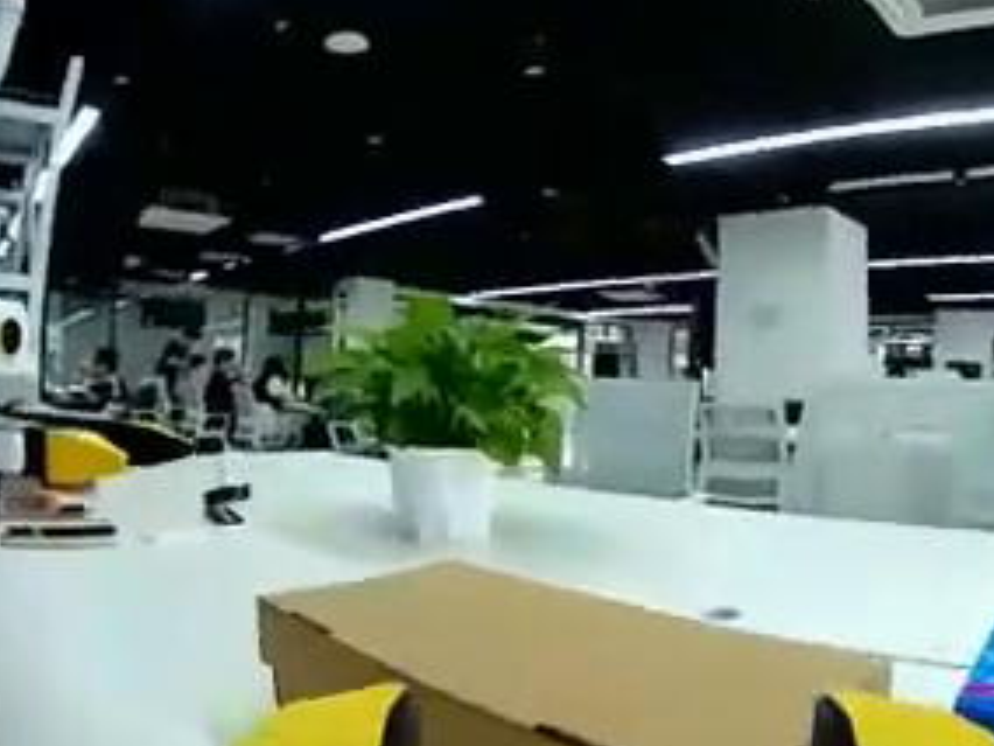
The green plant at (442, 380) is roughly 172 mm across.
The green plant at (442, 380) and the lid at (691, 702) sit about 717 mm from each other.
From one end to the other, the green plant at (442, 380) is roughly 327 mm.
